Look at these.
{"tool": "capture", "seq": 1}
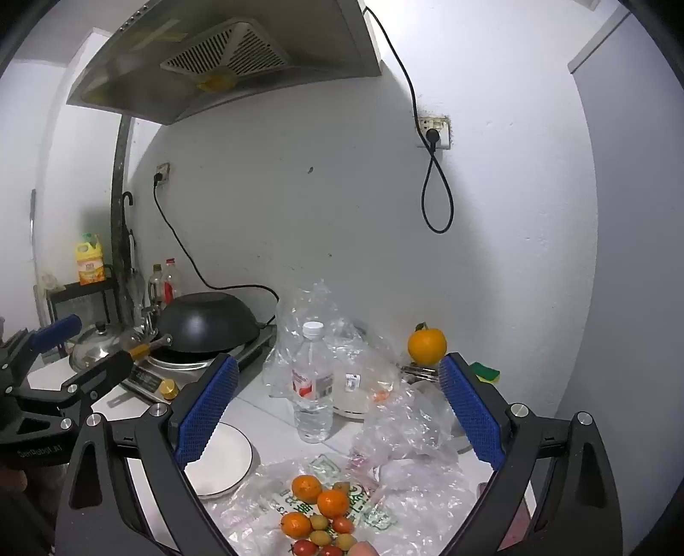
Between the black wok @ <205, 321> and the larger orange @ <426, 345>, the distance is 521 millimetres.
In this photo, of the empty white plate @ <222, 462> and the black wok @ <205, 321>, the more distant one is the black wok.
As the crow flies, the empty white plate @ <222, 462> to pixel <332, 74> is 954 millimetres.
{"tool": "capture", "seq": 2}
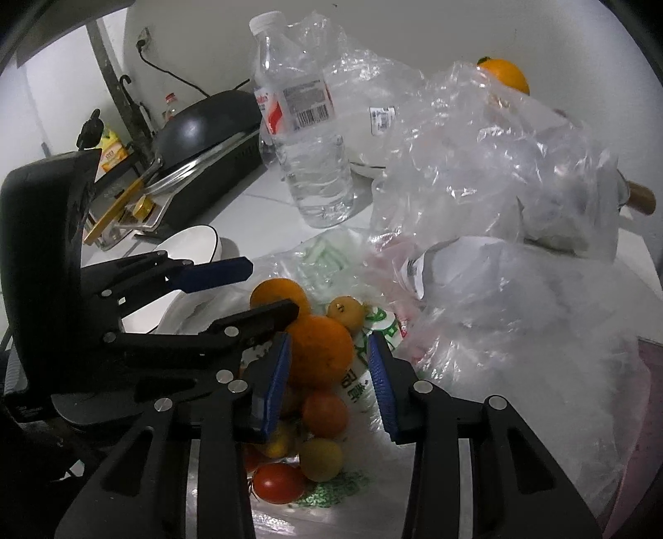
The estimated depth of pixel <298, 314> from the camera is 156 millimetres.
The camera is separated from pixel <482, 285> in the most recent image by 106 millimetres.
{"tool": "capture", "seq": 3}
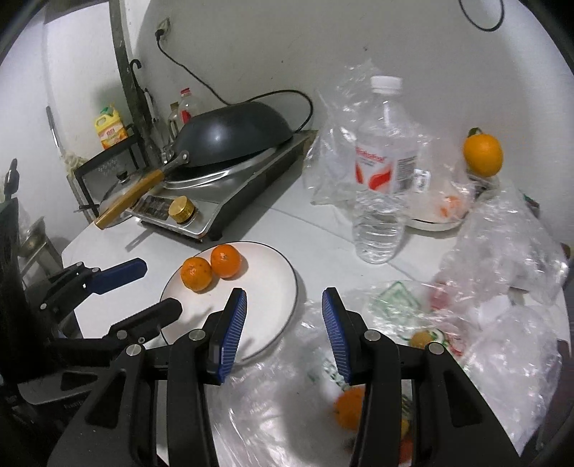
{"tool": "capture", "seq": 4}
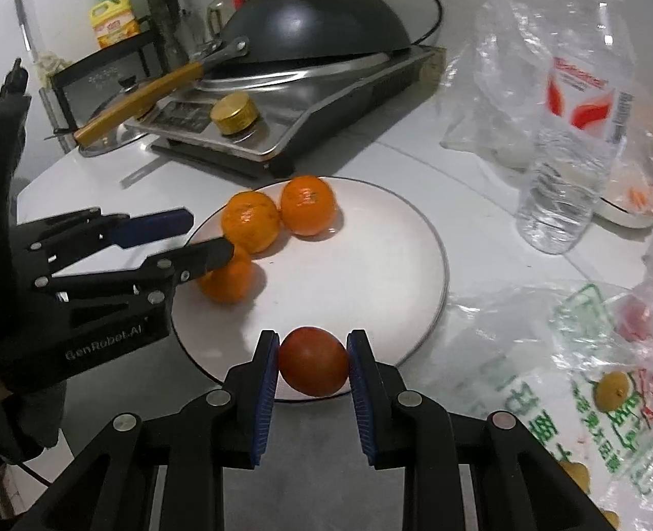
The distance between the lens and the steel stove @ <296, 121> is 232 millimetres.
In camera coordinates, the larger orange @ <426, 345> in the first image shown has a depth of 560 millimetres.
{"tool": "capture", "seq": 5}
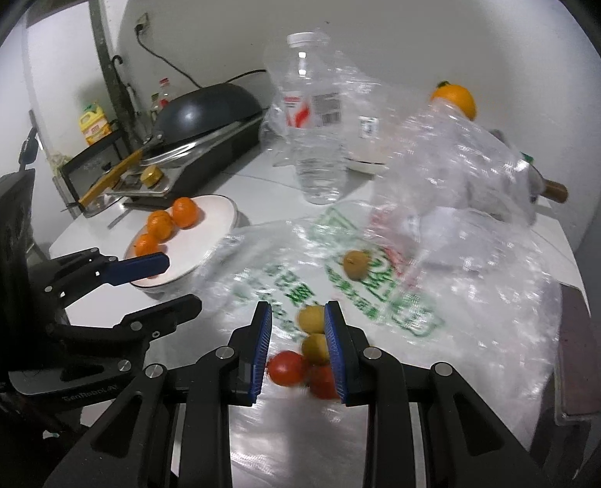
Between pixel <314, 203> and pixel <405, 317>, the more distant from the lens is pixel <314, 203>.
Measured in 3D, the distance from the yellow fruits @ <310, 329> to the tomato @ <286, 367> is 38 millimetres.
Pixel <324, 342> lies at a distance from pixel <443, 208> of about 149 millimetres.
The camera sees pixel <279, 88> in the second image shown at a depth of 164 millimetres.
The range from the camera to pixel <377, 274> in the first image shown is 682 millimetres.
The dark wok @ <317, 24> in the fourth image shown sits 297 millimetres from the camera.
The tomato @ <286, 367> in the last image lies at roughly 146 millimetres from the camera.
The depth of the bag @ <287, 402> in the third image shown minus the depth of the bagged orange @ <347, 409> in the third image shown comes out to 37 millimetres.
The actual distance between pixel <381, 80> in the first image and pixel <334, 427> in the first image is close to 866 millimetres.
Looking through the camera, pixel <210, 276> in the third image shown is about 269 millimetres away.
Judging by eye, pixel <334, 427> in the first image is 455 millimetres from the camera.
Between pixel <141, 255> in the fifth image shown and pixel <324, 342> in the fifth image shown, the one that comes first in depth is pixel <324, 342> in the fifth image shown.
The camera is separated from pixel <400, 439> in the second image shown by 62 millimetres.
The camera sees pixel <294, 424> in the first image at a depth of 458 millimetres.
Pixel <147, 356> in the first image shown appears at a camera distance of 481 millimetres.
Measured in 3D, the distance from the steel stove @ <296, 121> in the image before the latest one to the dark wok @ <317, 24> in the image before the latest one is 187 millimetres.
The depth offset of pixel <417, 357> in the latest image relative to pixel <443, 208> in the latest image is -29 millimetres.
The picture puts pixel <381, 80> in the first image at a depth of 577 millimetres.
